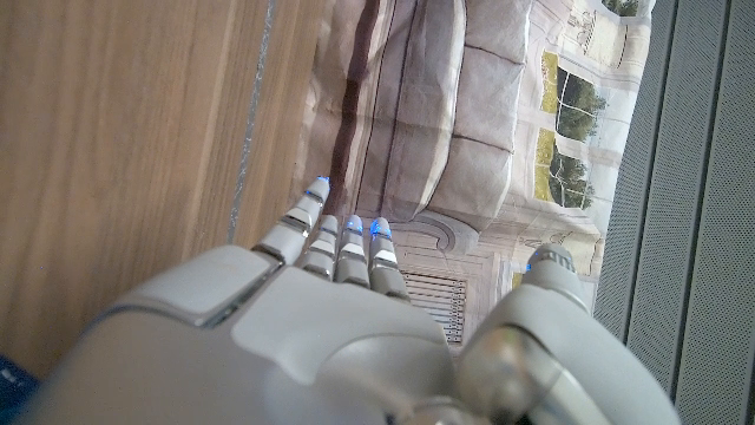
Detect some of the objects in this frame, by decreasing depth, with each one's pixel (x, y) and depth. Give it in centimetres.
grey perforated panel: [615, 293]; 120.9 cm
grey perforated panel: [663, 269]; 109.9 cm

